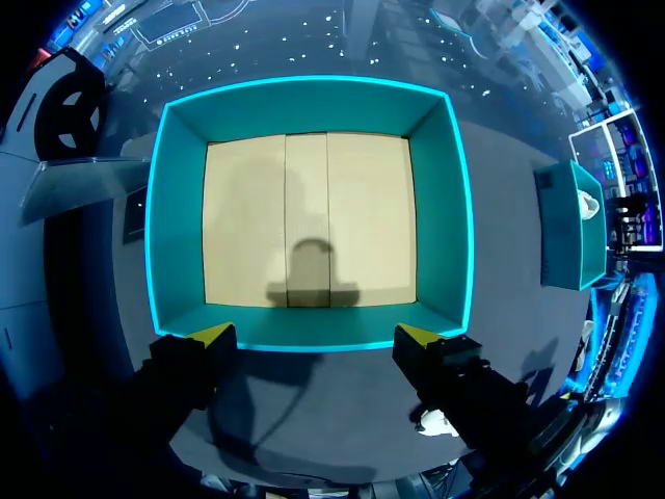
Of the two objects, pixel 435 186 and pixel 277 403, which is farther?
pixel 277 403

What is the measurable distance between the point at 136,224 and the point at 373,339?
0.471 metres

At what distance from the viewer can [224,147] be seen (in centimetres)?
32.4

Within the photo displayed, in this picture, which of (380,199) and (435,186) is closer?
(435,186)

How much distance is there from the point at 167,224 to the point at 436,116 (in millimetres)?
383

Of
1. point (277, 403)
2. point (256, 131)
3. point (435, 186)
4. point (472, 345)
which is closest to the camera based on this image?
point (472, 345)

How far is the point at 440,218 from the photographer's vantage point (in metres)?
0.266

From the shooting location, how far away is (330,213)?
0.334 meters

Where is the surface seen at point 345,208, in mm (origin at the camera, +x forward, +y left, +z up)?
(335, -31, 62)

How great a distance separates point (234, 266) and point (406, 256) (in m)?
0.279

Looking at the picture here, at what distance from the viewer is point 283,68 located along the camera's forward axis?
327 millimetres

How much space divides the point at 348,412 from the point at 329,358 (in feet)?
0.465

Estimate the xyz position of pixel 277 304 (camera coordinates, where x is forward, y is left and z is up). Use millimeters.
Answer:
(335, 74, -87)

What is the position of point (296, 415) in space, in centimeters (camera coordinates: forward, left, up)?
(34.1, 5.6, -32.9)

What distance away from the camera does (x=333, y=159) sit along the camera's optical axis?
1.086 feet

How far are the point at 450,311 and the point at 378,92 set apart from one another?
0.288m

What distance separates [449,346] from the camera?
0.067 meters

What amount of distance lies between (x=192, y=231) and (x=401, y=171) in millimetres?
351

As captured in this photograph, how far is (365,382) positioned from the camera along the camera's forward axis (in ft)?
1.130

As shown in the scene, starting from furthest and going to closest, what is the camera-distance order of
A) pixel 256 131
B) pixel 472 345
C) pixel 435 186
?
1. pixel 256 131
2. pixel 435 186
3. pixel 472 345

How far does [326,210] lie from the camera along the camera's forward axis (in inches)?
13.14

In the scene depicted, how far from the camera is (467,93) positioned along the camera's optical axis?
13.49 inches

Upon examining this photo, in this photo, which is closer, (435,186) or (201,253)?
(435,186)
